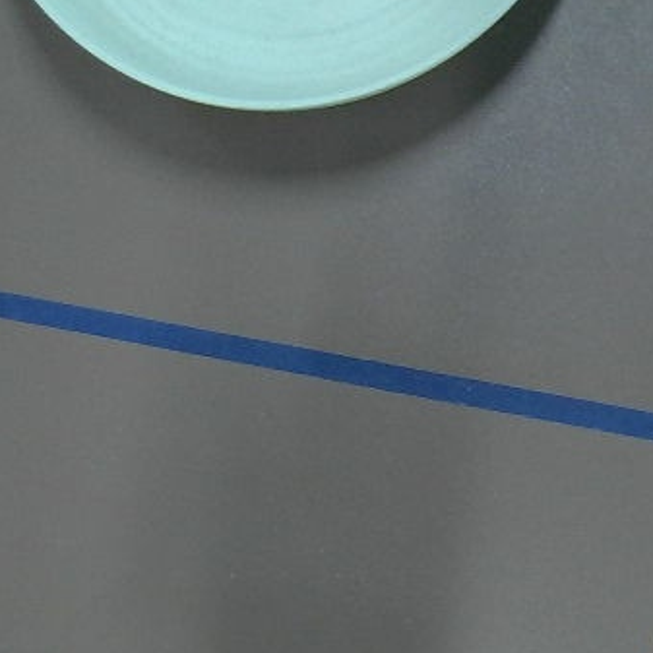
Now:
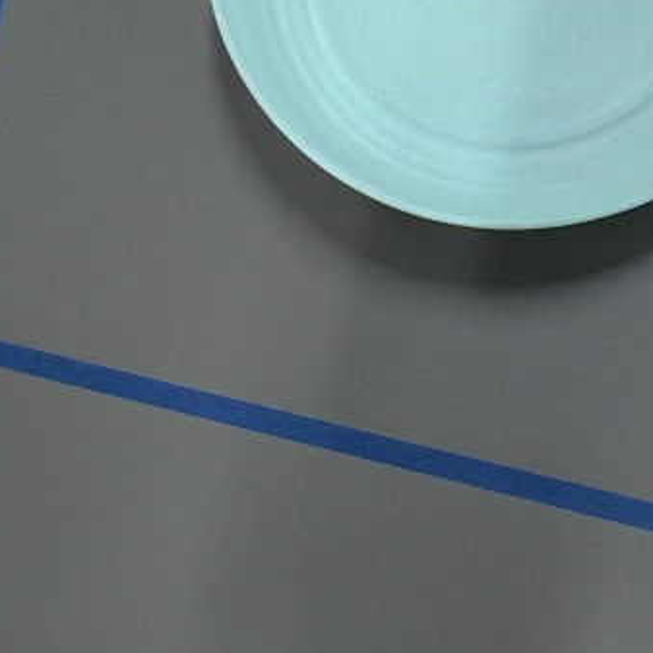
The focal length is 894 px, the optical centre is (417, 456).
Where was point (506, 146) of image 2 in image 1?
[291, 35]
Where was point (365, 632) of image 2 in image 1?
[182, 517]
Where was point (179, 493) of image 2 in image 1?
out of view
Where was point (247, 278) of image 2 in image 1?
[48, 178]
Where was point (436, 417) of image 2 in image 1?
[240, 305]
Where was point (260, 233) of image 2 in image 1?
[59, 134]
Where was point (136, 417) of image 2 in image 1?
out of view
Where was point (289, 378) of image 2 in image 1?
[95, 275]
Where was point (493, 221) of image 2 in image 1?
[272, 105]
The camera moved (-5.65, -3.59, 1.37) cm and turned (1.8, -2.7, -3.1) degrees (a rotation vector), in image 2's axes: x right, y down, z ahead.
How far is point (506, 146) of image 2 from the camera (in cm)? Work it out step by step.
Match in image 1: (291, 35)
Lens distortion: small
Without the rotation = (291, 35) rotated by (-1.8, 2.7, 3.1) degrees = (357, 66)
Parallax in x = 357 - 506 = -149 px
Pixels from centre = 357 - 417 = -60 px
Depth = (focal length * move right - pixels from centre * move ahead) / parallax = (894 * (-5.65) - (-60) * 1.37) / (-149) = (-5051.1 - (-82.2)) / (-149) = -4968.9 / (-149) = 33.3 cm
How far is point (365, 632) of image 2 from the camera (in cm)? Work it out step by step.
Match in image 1: (182, 517)
Lens distortion: small
Without the rotation = (182, 517) rotated by (-1.8, 2.7, 3.1) degrees = (222, 533)
Parallax in x = 222 - 365 = -143 px
Pixels from centre = 222 - 417 = -195 px
Depth = (focal length * move right - pixels from centre * move ahead) / parallax = (894 * (-5.65) - (-195) * 1.37) / (-143) = (-5051.1 - (-267.15)) / (-143) = -4783.95 / (-143) = 33.5 cm
